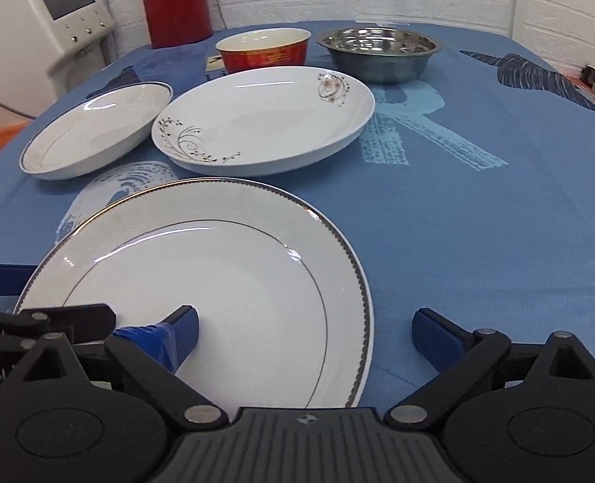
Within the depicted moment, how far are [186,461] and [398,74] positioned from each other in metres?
0.378

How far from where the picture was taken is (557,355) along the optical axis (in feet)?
0.223

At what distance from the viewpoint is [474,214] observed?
20.3cm

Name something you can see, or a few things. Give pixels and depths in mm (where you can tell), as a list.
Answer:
- floral plate (262, 117): 304 mm
- blue-rimmed plate (93, 132): 331 mm
- steel bowl (380, 52)
- red bowl (262, 49)

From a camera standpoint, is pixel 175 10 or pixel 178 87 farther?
pixel 175 10

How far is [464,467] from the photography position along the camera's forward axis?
0.135 feet

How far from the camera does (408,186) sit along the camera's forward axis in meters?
0.227

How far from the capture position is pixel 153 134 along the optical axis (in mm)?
247

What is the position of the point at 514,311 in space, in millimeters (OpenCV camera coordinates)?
(110, 37, 153)

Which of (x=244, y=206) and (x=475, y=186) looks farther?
(x=475, y=186)

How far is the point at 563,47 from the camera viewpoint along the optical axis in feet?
1.889

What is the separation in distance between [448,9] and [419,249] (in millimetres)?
701

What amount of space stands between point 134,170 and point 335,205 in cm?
17.7

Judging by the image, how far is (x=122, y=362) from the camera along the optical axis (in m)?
0.071

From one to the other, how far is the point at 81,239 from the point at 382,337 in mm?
168

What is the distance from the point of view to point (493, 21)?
0.586 m

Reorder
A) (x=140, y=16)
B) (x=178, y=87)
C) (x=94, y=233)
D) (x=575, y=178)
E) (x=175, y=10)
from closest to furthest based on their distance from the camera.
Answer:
(x=94, y=233), (x=575, y=178), (x=178, y=87), (x=175, y=10), (x=140, y=16)

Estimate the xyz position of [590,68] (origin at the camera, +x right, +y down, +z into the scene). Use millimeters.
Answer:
(749, -436, 577)
